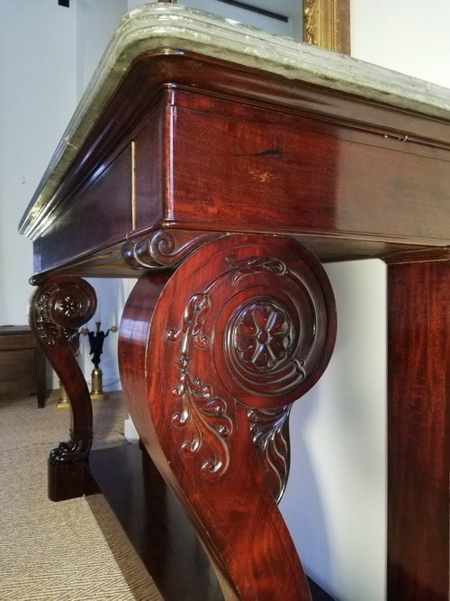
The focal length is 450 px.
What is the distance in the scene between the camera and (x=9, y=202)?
125 inches

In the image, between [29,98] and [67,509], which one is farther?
[29,98]

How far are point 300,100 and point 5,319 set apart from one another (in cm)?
325

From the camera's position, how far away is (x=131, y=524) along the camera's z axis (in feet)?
3.13

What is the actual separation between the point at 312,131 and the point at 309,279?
0.14 meters

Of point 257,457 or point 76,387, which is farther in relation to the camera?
point 76,387

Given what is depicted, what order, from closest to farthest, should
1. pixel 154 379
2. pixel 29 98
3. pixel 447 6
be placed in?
pixel 154 379, pixel 447 6, pixel 29 98

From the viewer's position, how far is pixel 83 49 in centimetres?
314

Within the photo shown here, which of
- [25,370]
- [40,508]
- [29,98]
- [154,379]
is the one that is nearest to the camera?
[154,379]

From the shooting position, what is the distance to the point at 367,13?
77 centimetres

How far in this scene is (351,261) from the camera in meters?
0.79

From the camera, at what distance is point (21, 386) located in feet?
8.75

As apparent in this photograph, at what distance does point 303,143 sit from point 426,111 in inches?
5.0

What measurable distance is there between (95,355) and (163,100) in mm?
2639

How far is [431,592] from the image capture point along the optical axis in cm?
60

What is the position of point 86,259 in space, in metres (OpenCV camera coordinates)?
(-0.20, -0.06, 0.66)

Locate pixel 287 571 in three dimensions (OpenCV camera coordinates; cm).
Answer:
(6, 26, 43)

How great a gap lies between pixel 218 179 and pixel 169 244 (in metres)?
0.07

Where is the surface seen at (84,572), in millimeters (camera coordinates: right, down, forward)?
(-309, 595, 979)

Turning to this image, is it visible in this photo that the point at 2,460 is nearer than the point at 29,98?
Yes

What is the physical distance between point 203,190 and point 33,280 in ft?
3.55

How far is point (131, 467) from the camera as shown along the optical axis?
1.33 m

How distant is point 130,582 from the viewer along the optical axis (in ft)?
3.08
